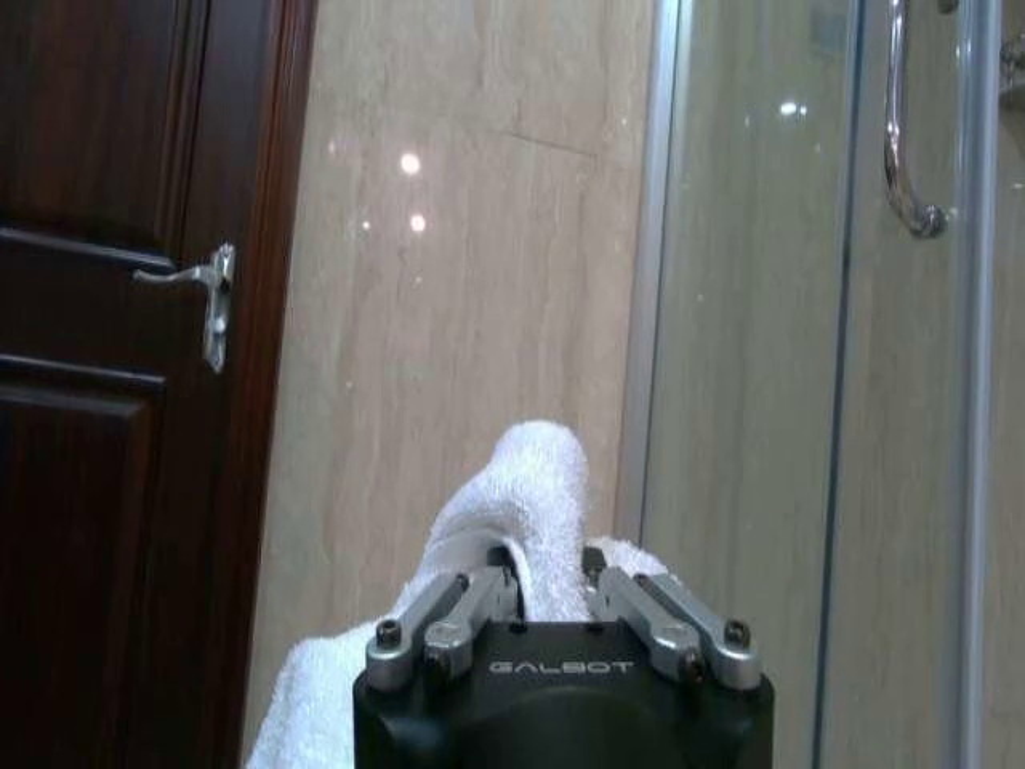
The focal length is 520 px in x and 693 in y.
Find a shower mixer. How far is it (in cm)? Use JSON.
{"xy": [652, 684], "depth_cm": 11.9}
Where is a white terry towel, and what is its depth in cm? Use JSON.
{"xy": [524, 503], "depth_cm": 20.2}
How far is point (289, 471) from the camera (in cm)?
73.2
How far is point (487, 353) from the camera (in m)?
0.792
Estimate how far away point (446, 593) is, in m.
0.151
